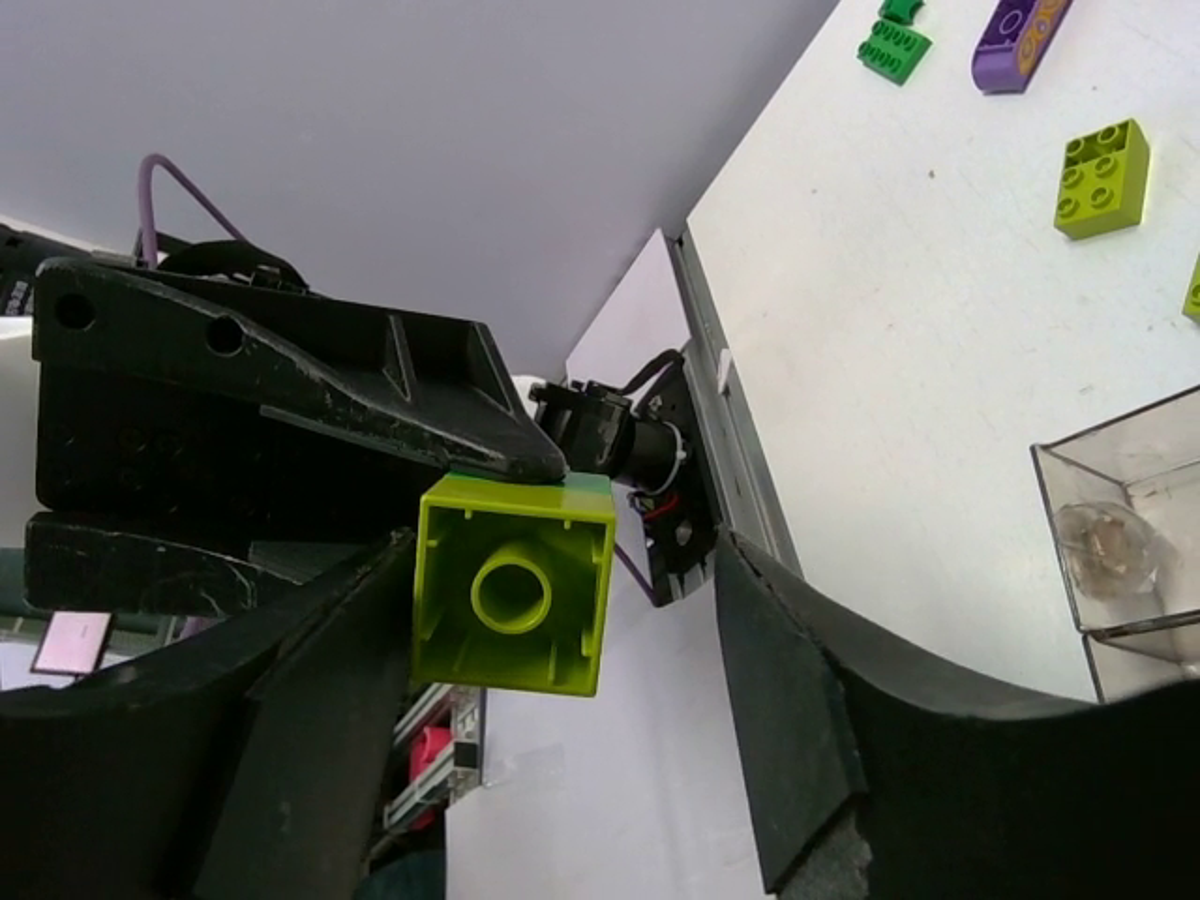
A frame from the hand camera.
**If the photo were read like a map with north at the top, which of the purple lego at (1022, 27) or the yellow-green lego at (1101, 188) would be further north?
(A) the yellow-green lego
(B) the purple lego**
(B)

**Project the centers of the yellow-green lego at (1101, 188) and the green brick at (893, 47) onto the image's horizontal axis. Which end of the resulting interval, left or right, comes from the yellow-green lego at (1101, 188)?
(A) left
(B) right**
(B)

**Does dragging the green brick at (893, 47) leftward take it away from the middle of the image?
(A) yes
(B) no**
(B)

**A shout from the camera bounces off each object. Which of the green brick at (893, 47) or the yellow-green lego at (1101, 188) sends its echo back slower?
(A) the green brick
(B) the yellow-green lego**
(A)

